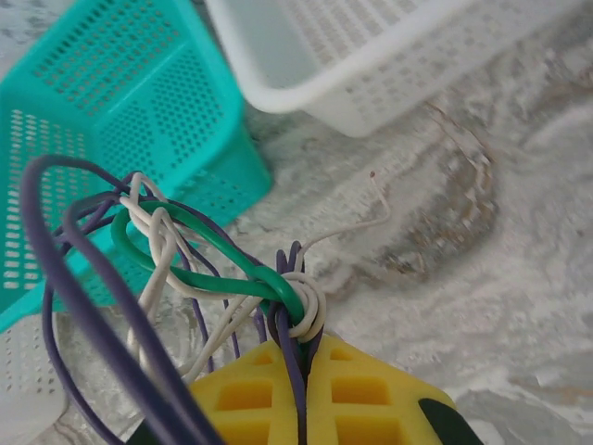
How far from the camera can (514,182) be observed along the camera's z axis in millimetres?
223

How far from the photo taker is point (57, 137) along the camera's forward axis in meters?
0.44

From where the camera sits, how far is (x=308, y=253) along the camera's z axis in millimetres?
273

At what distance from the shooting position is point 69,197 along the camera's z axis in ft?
1.28

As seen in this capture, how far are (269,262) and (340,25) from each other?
0.23 meters

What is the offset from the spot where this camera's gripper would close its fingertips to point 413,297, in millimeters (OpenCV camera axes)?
(72, 11, 134)

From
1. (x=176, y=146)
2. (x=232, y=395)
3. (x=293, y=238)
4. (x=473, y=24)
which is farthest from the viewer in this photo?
(x=176, y=146)

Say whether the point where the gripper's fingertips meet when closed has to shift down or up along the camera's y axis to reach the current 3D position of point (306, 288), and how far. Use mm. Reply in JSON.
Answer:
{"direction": "up", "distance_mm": 19}

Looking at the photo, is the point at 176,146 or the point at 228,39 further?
the point at 176,146

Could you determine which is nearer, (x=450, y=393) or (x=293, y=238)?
(x=450, y=393)

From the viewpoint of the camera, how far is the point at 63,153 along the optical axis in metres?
0.43

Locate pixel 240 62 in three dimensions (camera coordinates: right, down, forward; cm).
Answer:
(-3.5, -9.8, 21.9)

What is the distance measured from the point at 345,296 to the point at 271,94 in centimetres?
13.9

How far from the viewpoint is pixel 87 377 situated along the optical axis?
0.34 m

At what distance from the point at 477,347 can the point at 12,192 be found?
1.359ft

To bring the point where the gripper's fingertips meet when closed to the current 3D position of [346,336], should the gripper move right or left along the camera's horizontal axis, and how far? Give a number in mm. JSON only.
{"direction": "right", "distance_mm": 31}

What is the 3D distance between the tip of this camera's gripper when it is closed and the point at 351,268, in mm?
164

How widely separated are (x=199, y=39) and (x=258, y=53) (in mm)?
49

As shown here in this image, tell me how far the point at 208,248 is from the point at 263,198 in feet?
0.22

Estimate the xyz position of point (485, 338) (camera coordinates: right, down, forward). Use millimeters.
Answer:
(105, 65, 201)

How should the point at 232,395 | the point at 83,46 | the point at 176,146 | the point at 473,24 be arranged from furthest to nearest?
the point at 83,46, the point at 176,146, the point at 473,24, the point at 232,395

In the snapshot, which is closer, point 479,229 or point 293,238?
point 479,229

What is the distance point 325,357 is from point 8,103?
51.1 cm

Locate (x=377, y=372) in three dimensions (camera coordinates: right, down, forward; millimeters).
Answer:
(16, 30, 73)

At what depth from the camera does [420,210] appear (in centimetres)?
24.4

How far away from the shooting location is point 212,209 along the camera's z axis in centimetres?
27.6

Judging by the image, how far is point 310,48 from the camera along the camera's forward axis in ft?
1.12
